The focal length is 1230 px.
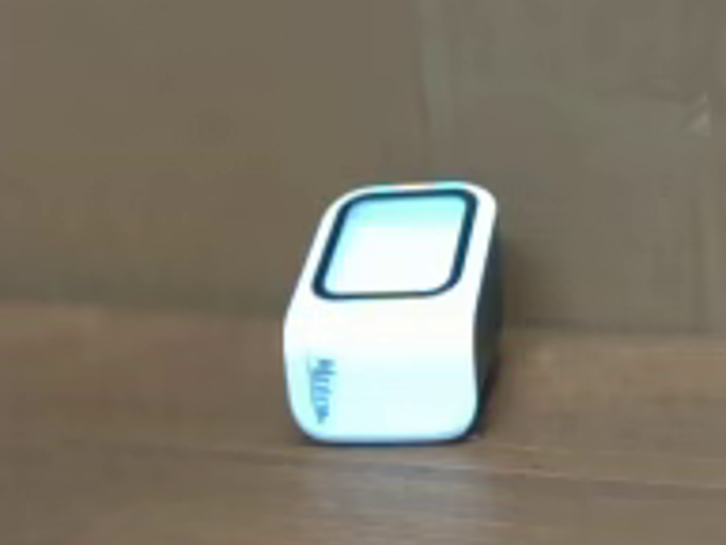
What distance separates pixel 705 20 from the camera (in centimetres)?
58.1

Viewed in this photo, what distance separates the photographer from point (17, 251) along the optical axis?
86.9 centimetres

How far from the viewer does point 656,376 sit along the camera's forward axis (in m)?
0.588

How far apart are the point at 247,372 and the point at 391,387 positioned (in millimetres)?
142

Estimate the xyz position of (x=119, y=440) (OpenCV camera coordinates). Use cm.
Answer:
(-11.8, 8.4, 61.8)

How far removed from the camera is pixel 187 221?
782 millimetres

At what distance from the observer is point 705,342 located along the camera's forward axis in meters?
0.619

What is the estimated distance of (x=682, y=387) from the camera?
1.885 ft

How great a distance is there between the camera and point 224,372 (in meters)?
0.678

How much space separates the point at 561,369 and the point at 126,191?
1.055ft

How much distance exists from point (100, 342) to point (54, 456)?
0.150 meters

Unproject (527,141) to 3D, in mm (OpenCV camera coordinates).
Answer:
(88, -67, 648)

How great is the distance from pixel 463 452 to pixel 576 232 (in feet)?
0.531

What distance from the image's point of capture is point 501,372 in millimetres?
623

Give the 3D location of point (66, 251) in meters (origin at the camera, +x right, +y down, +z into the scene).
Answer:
(-0.192, -0.011, 0.845)

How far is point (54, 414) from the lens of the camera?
662mm
